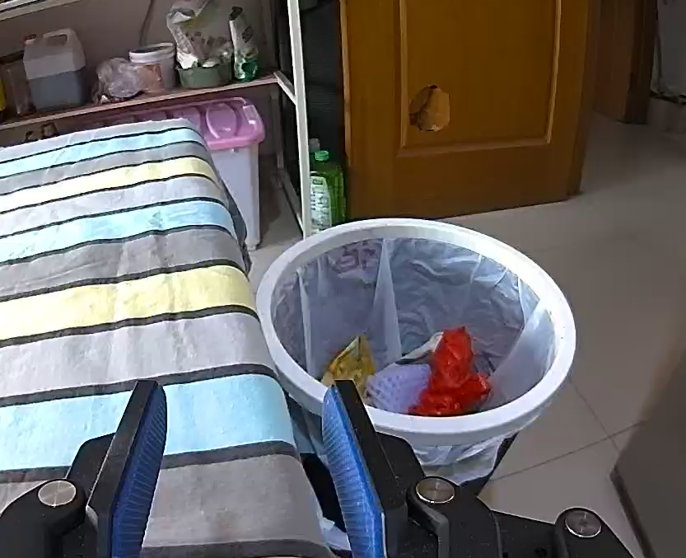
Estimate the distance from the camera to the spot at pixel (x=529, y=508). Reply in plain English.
The camera is 0.718m from the spot at pixel (x=529, y=508).

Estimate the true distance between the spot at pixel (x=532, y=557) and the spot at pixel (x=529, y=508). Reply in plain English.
Around 0.770m, point to point.

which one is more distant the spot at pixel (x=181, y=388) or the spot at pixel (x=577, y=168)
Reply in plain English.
The spot at pixel (x=577, y=168) is the more distant one.

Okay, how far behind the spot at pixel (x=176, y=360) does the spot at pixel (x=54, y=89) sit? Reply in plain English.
By about 0.873m.

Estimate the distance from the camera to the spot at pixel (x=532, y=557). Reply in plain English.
About 0.072m.

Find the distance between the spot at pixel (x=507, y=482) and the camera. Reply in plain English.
Approximately 0.761m.

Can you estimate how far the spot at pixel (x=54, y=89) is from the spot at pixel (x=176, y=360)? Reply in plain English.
That's roughly 1.232m.

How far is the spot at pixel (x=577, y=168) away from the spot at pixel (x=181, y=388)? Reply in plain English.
It comes to 1.621m.

